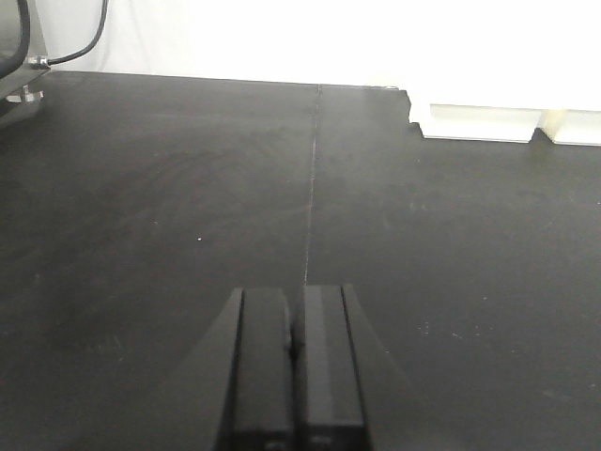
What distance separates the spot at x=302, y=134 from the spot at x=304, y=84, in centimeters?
Approximately 21.1cm.
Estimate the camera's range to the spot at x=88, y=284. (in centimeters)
The depth is 34.8cm.
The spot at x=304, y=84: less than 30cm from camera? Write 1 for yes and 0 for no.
0
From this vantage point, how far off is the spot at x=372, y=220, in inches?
Looks like 16.8in.
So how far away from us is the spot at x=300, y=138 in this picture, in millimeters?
Maybe 577mm.
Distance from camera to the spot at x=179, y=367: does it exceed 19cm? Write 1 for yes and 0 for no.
0
